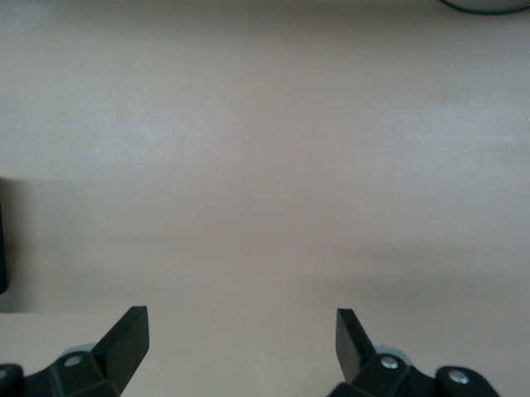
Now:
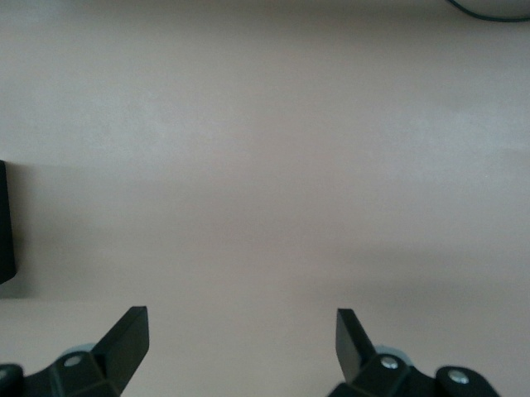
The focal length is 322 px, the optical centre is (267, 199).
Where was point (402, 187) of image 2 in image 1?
[392, 183]
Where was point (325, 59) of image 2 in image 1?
[311, 58]
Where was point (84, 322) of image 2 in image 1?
[79, 327]
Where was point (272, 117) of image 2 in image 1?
[260, 118]
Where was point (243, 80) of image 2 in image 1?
[230, 81]
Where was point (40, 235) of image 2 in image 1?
[33, 242]
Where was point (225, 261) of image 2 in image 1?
[218, 263]
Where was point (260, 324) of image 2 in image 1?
[255, 325]
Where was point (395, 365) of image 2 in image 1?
on the gripper
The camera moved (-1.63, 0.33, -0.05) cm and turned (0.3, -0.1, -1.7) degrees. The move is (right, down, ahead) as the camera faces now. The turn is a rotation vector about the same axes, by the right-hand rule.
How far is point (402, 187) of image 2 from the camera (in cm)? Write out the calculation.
Match in image 1: (392, 183)
Lens distortion: small
With the camera's turn undone = (392, 183) rotated by (-0.3, 0.1, 1.7) degrees = (393, 188)
Shift in x = 393 - 402 = -9 px, too small to triangulate
Depth ≈ 58.4 cm
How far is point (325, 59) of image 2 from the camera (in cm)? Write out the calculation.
Match in image 1: (311, 58)
Lens distortion: small
With the camera's turn undone = (311, 58) rotated by (-0.3, 0.1, 1.7) degrees = (316, 61)
Shift in x = 316 - 325 = -9 px, too small to triangulate
Depth ≈ 56.9 cm
